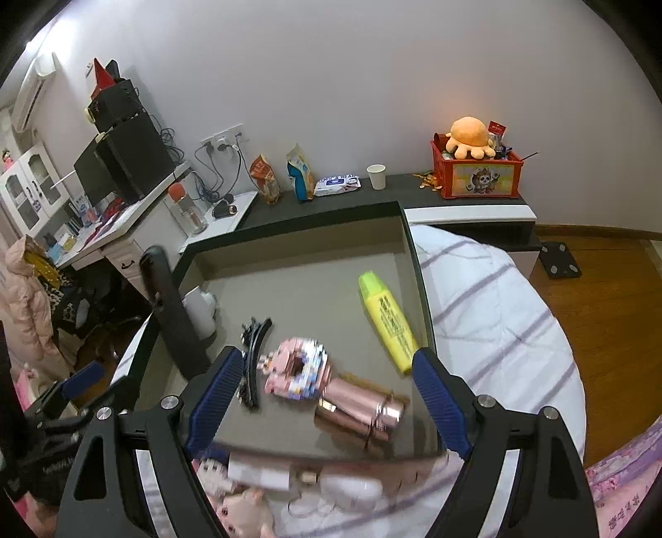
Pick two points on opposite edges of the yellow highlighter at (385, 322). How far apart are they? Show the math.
Actual size ≈ 2.6 cm
Opposite edges: (376, 328), (402, 314)
Size in the image = √((402 - 376)² + (328 - 314)²) = 30 px
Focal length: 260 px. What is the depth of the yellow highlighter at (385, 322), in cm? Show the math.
Distance from the camera = focal length · actual size / size in the image = 260 · 2.6 / 30 = 22.5 cm
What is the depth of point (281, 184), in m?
1.153
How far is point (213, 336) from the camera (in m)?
0.269
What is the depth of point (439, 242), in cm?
27.4
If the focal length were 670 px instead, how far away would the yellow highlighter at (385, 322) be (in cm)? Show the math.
Distance from the camera = focal length · actual size / size in the image = 670 · 2.6 / 30 = 58.1 cm
